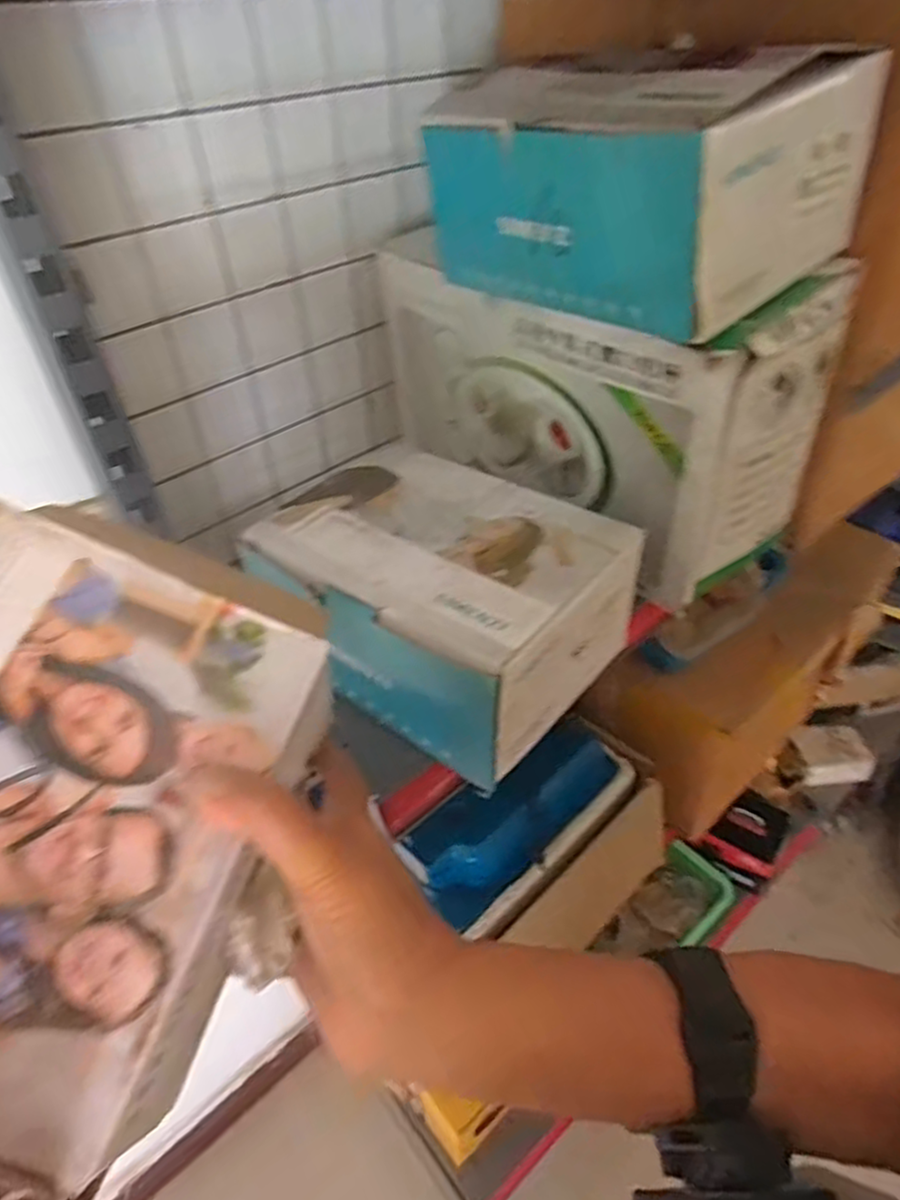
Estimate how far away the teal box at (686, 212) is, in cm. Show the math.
Edges: (430, 206), (863, 191)
Real size ≈ 25.4 cm
Size in the image = √((863 - 430)² + (206 - 191)²) = 433 px
Focal length ≈ 700 px
Distance from the camera = focal length × real size / size in the image = 700 × 25.4 / 433 = 41.1 cm
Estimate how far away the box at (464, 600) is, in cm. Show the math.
Edges: (250, 525), (551, 727)
Real size ≈ 23.2 cm
Size in the image = √((551 - 250)² + (727 - 525)²) = 362 px
Distance from the camera = focal length × real size / size in the image = 700 × 23.2 / 362 = 44.9 cm
